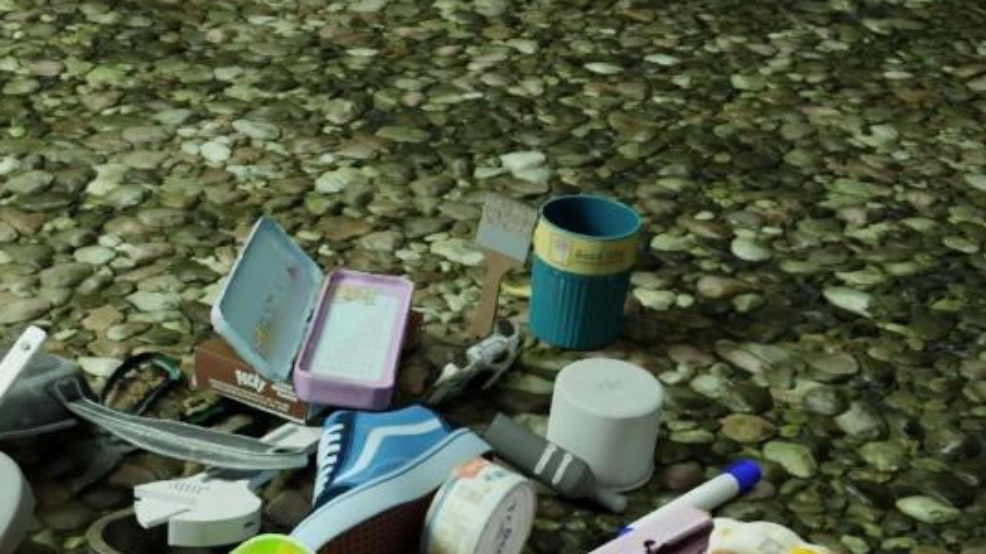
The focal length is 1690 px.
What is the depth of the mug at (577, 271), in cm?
141.1
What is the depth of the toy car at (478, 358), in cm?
132.9
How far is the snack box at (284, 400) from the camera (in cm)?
133.3
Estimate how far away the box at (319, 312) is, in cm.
128.5
